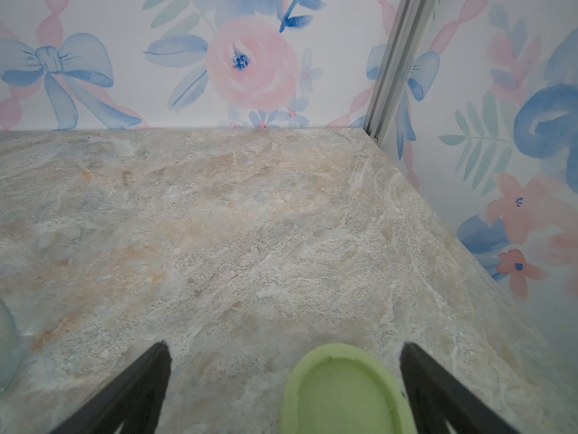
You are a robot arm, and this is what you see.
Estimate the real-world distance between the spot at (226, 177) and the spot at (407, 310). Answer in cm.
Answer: about 24.2 cm
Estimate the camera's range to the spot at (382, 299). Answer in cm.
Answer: about 21.4 cm
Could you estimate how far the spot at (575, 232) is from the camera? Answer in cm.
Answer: about 21.9 cm
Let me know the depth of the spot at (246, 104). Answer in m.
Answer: about 0.418 m
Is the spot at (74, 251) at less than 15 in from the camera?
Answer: yes
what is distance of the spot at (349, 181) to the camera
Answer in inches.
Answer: about 13.1 in
